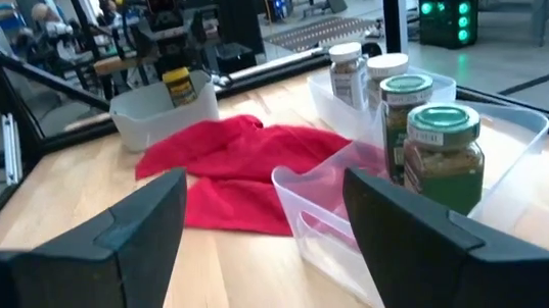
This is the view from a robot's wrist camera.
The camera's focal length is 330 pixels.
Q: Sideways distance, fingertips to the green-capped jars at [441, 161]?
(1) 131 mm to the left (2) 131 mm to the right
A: 2
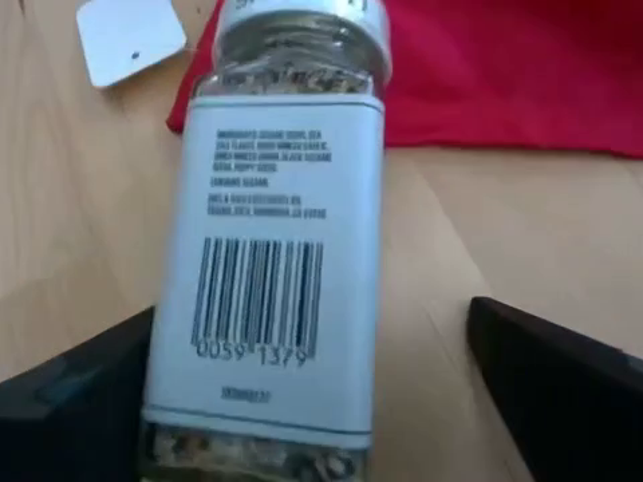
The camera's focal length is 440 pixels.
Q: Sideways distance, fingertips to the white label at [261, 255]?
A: 16 mm to the left
